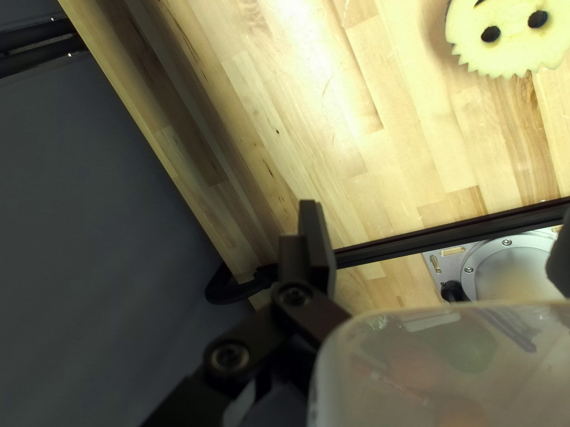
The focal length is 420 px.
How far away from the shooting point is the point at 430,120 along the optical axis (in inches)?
17.75

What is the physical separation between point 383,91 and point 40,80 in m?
0.395

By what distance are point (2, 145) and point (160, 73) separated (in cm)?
19.2

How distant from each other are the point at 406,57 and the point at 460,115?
0.082m

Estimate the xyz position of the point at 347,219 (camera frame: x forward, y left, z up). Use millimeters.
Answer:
(545, -80, -7)

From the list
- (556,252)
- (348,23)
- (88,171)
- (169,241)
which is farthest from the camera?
(169,241)

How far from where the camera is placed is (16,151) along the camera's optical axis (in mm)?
446

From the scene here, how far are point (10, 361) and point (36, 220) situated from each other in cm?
14.5

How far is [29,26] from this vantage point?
493mm

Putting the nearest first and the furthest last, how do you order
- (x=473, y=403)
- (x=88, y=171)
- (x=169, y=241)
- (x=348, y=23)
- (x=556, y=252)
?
(x=473, y=403) → (x=556, y=252) → (x=348, y=23) → (x=88, y=171) → (x=169, y=241)

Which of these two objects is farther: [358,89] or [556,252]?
[358,89]

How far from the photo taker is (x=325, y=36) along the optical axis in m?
0.435

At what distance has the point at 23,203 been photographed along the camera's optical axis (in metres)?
0.439

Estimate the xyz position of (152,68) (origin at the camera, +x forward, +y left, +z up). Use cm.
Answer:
(50.8, 16.2, 17.7)

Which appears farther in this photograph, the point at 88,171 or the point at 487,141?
the point at 88,171

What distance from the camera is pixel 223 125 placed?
522 millimetres

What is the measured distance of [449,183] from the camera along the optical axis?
482mm

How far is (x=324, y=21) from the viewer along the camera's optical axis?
1.404ft

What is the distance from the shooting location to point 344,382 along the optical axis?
68 millimetres

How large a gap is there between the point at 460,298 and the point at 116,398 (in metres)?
0.438

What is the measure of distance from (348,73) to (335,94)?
1.04 inches

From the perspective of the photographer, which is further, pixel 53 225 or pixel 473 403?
pixel 53 225

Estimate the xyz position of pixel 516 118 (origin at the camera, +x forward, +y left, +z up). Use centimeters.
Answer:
(42.8, -22.9, 9.4)
